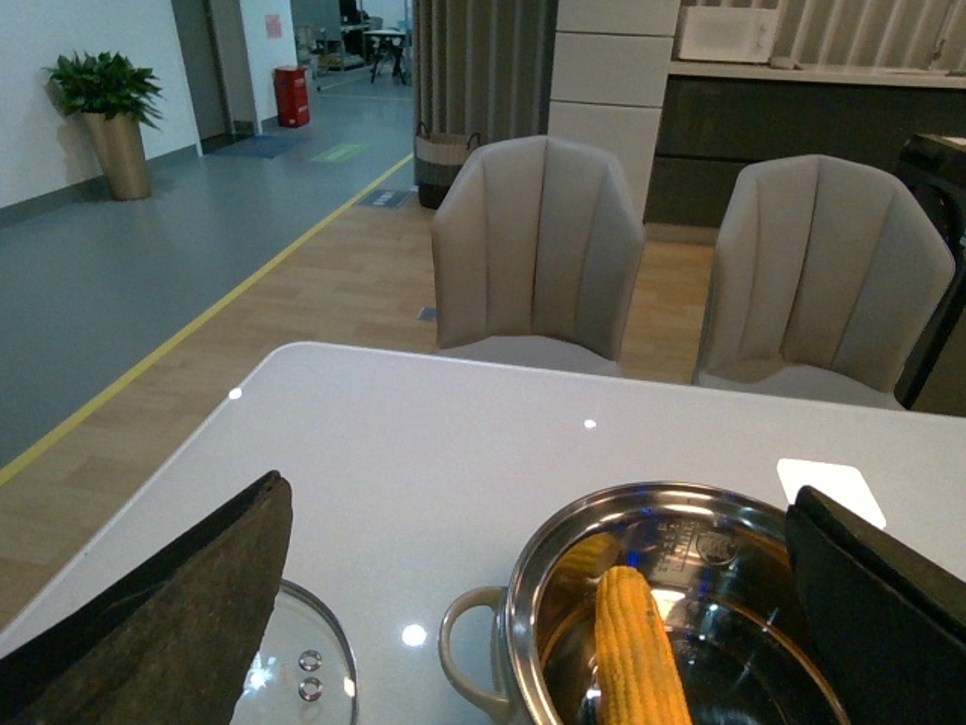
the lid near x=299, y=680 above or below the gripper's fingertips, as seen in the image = below
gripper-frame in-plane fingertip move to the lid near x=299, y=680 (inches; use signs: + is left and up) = [6, -13]
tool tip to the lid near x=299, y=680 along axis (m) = 0.19
